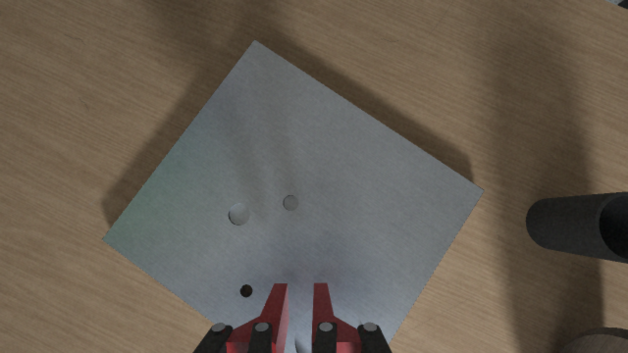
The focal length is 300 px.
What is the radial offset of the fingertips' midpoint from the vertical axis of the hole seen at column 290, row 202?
1.9 in
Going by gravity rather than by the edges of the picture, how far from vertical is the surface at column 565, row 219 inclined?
1°
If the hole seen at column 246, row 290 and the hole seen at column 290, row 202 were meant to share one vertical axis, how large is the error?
2.1 in
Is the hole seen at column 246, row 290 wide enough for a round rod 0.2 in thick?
yep
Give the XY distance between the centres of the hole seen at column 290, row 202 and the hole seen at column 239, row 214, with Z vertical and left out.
1.2 in
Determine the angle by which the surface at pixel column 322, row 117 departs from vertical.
90°
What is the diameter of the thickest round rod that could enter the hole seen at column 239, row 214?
0.5 in
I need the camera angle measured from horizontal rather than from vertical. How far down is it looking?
83°
